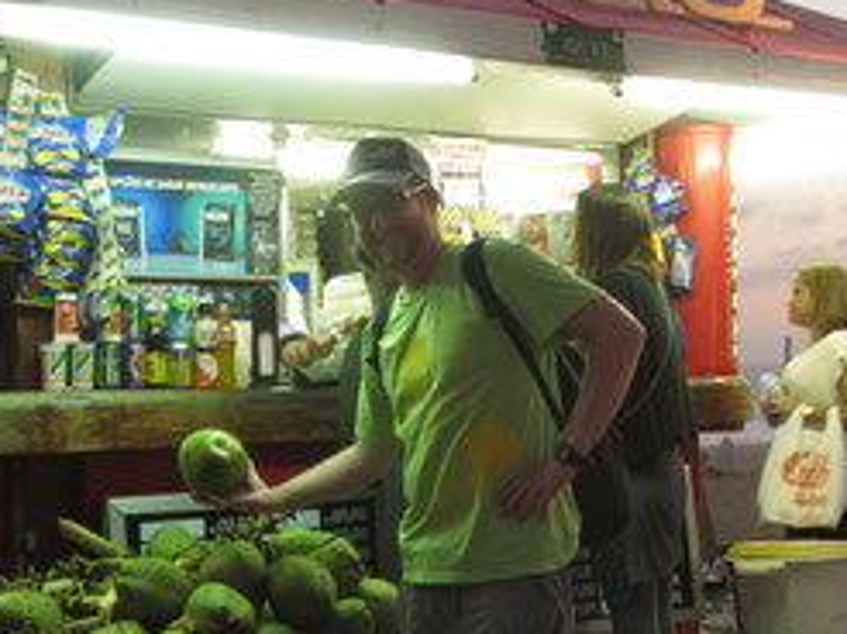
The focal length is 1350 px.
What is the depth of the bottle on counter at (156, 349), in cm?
456.6
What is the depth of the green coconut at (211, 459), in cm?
333.4
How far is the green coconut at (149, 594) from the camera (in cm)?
325.8
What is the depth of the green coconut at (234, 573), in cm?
339.6
